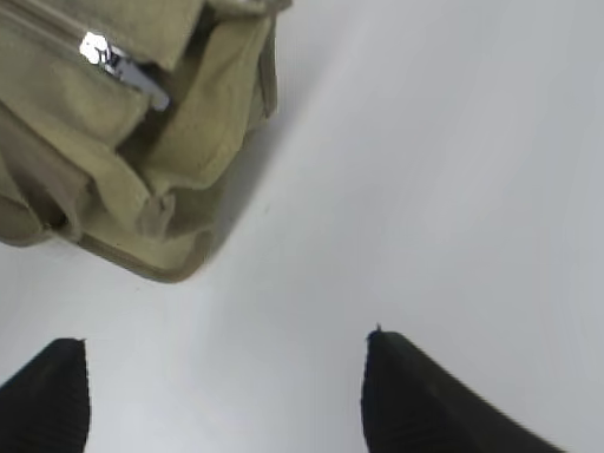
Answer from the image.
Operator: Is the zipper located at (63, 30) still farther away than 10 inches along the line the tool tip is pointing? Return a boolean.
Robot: false
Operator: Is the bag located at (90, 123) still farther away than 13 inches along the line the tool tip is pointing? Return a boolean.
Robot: false
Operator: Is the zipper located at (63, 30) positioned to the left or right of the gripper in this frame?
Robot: For the zipper located at (63, 30), it's left.
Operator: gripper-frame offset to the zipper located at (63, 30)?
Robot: Shift 2.5 inches to the left, 2.4 inches up and 6.0 inches forward.
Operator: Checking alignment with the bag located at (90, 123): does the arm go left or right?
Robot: Left.
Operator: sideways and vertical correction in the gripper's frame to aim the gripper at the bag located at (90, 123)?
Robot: To center the bag located at (90, 123) on the tool axis, the gripper moves 2.0 inches to the left and 1.1 inches up.
